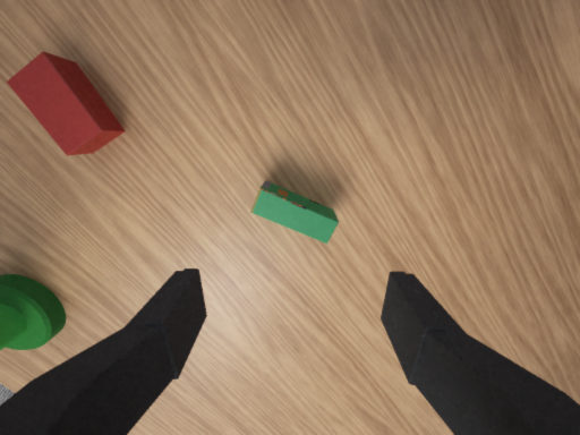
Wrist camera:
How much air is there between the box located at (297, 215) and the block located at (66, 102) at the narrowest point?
12.5cm

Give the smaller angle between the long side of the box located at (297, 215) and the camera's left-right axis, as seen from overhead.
23 degrees

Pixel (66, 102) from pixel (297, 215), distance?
18.8cm

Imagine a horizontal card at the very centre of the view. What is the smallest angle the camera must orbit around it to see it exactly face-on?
20 degrees

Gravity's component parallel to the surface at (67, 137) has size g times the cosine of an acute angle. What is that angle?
90 degrees

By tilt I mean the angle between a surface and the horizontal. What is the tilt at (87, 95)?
90 degrees

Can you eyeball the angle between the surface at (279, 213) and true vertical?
90 degrees

